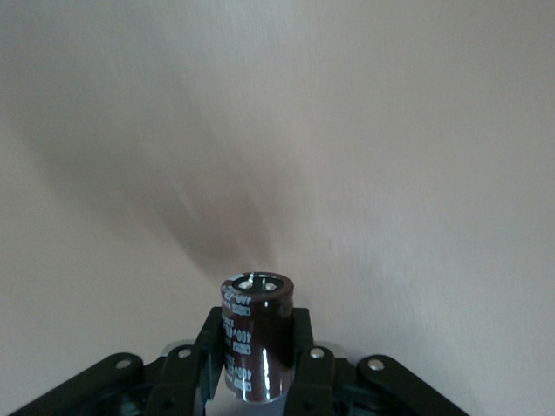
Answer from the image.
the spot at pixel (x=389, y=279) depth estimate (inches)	7.9
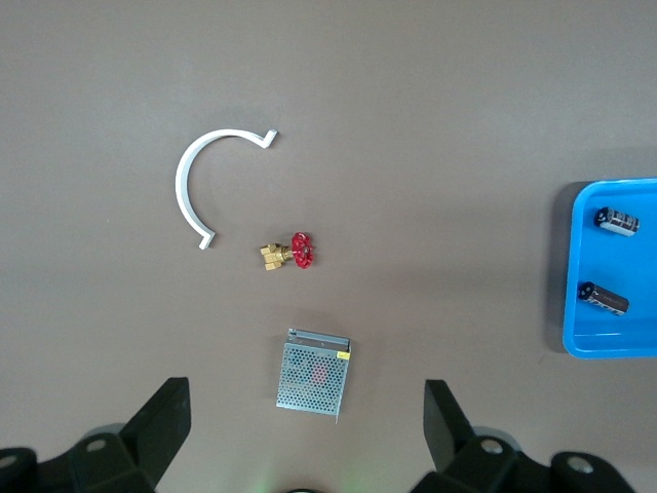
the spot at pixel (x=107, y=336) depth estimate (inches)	25.2
